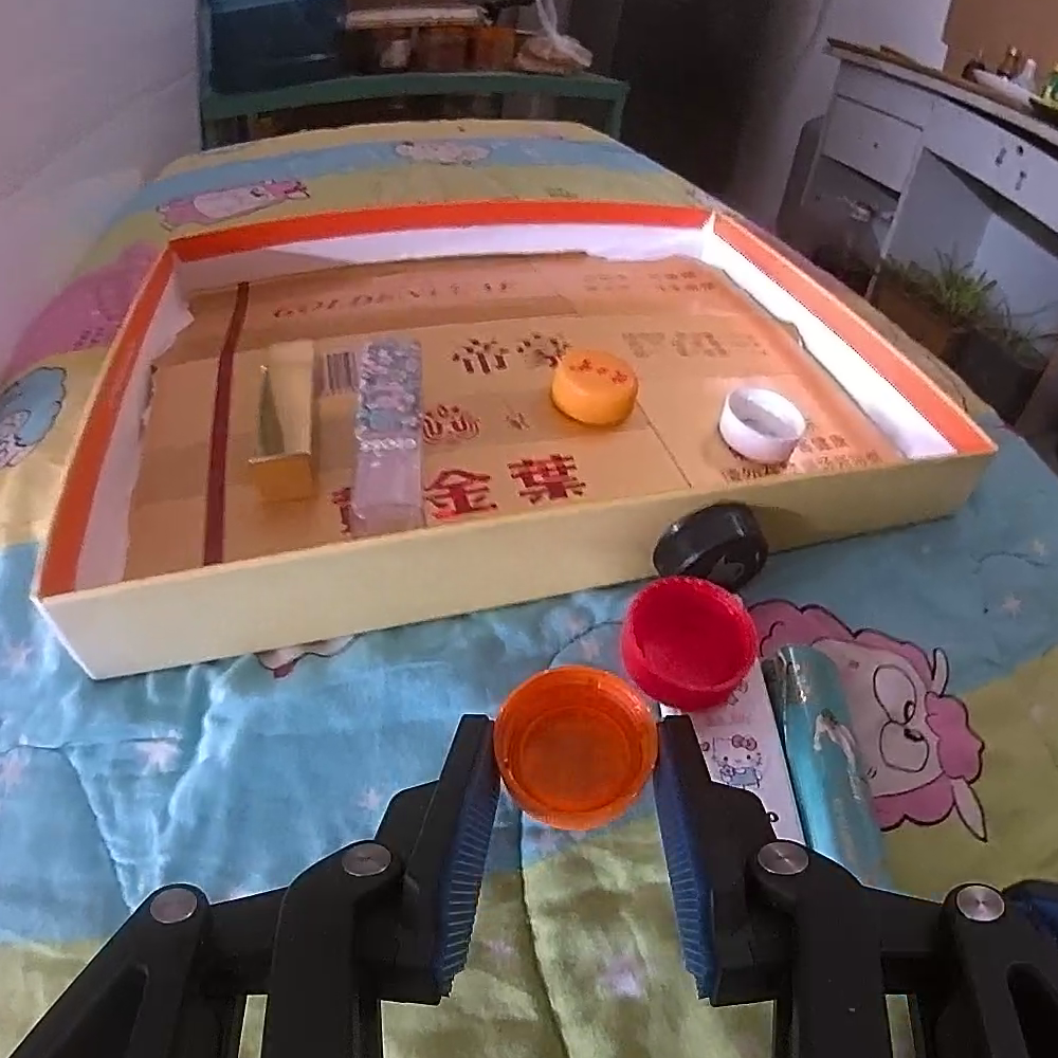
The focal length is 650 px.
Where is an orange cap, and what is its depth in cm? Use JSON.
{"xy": [571, 735], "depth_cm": 12.2}
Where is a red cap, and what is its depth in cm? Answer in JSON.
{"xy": [689, 635], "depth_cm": 14.5}
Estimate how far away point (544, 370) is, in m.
0.237
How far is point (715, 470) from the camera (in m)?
0.217
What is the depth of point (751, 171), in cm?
215.1
